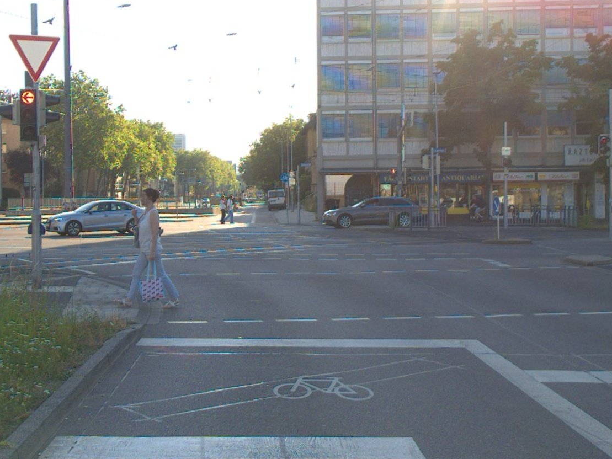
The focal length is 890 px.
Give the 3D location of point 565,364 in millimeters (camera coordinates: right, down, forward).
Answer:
(2411, 1195, 8433)

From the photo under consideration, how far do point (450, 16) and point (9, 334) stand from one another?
53.3m

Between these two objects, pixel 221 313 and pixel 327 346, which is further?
pixel 221 313

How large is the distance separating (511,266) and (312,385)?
1260cm

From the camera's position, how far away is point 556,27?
5748cm

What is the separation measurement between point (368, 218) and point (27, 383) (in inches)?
1450

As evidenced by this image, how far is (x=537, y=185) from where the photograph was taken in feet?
190

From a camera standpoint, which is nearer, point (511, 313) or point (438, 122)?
point (511, 313)

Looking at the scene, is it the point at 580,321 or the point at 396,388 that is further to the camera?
the point at 580,321

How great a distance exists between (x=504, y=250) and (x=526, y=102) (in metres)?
29.2

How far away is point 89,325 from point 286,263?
36.7ft

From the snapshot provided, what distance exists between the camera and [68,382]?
6710 millimetres

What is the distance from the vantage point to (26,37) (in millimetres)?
14243

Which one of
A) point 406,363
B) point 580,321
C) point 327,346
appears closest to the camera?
point 406,363

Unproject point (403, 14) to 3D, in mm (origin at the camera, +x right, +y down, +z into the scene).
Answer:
(6340, -13312, 57752)

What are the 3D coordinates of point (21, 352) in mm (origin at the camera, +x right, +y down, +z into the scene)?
(-2100, 863, 6536)

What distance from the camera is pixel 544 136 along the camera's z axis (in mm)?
57757

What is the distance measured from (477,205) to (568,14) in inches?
603

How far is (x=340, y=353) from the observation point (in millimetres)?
8782

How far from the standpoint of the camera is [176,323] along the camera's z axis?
35.0 feet

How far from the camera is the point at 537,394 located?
7056 millimetres

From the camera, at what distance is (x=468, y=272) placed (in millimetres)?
18025

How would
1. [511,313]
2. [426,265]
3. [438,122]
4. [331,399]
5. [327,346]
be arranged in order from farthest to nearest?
[438,122] > [426,265] > [511,313] > [327,346] > [331,399]
